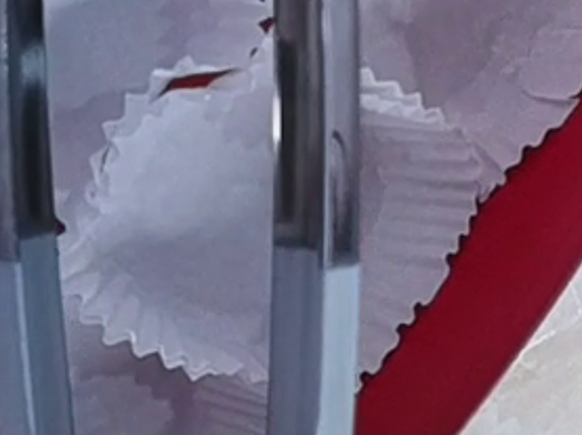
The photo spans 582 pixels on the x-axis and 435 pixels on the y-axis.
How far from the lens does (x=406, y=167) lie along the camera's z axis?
0.515 feet

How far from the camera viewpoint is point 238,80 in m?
0.13

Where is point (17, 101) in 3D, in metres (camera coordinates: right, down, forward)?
(-0.019, -0.008, 0.049)

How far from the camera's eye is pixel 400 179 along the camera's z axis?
0.16 metres

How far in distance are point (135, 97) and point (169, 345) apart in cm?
4.4

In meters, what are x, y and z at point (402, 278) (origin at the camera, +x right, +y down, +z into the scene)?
(0.023, 0.013, 0.152)

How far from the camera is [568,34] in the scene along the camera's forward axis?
0.16 metres

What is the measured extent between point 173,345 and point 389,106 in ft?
0.20

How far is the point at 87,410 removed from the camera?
15.3 cm

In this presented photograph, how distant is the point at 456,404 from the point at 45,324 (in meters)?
0.09

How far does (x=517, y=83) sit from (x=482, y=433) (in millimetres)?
100

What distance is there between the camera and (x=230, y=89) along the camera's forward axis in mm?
134

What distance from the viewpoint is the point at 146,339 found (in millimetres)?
129

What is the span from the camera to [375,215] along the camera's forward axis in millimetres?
164

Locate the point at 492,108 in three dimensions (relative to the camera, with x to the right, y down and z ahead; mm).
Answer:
(46, -23, 163)

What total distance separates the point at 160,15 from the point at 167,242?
4.5 centimetres

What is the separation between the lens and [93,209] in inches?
4.86

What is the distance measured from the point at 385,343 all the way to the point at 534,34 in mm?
77
